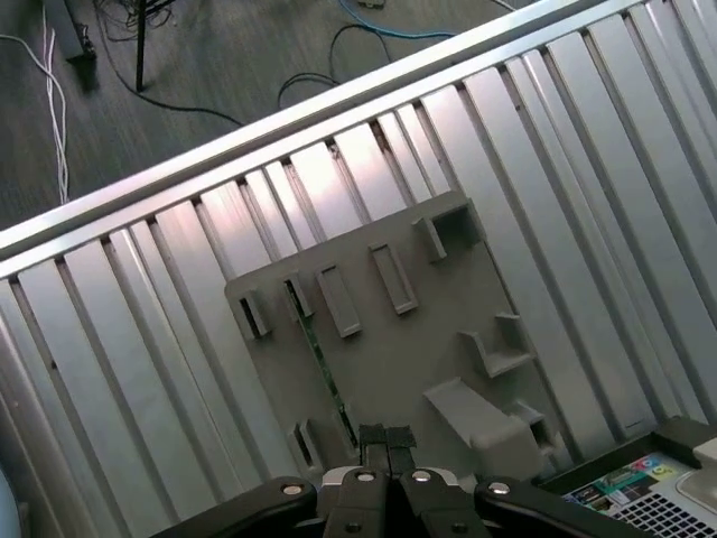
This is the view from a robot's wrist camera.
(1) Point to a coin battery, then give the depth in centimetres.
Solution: No coin battery in view, so I can't say.
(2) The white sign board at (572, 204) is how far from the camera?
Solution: This image doesn't seem to have a white sign board in it.
(3) Locate the ram and estimate the distance from the camera (centimetres).
Solution: (322, 354), 34.5 centimeters
(4) Tell me the distance from the viewpoint to the holder at (392, 349).
Solution: roughly 35.4 centimeters
